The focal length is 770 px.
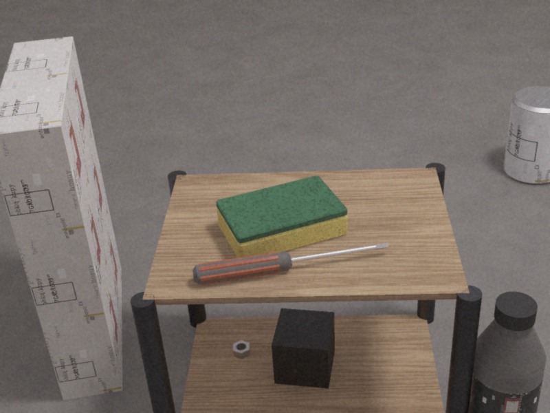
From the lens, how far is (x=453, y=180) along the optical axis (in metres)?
1.024

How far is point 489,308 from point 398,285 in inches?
11.13

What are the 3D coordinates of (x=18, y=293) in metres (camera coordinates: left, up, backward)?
(0.292, -0.099, -0.874)

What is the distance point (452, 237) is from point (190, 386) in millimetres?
292

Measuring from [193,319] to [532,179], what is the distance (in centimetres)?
48.7

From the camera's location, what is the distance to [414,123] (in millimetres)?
1167

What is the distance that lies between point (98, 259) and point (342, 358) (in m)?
0.254

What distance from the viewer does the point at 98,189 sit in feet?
2.558

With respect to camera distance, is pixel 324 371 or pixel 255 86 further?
pixel 255 86

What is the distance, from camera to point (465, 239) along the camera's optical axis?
91.3 centimetres

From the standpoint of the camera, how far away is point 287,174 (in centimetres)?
70.7

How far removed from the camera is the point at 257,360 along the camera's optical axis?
75.6cm

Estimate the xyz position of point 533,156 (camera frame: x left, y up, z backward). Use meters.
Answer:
(-0.330, 0.064, -0.978)

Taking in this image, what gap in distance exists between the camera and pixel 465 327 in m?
0.560

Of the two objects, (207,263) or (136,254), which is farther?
(136,254)

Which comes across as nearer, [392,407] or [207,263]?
[207,263]

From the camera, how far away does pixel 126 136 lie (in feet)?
3.885

